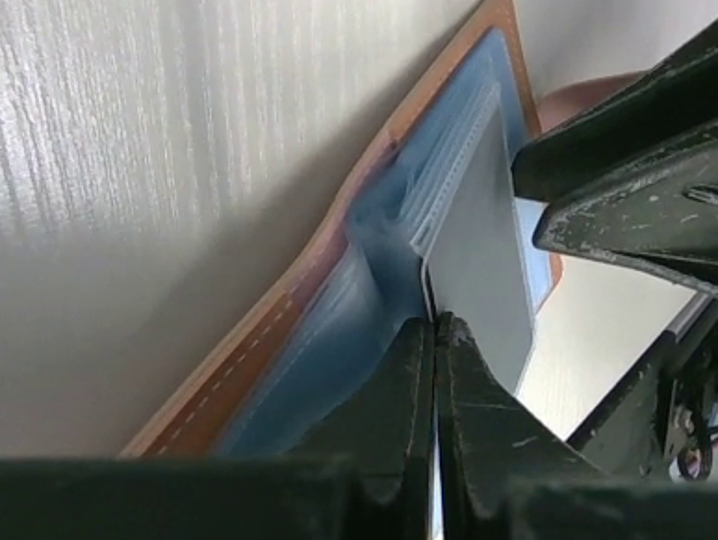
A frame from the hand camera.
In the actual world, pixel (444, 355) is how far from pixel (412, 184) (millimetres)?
37 millimetres

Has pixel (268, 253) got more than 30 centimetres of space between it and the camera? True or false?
false

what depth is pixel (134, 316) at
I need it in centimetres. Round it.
12 centimetres

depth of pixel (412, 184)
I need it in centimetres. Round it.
14 centimetres

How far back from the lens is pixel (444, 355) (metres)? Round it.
0.12 metres

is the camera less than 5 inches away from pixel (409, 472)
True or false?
true

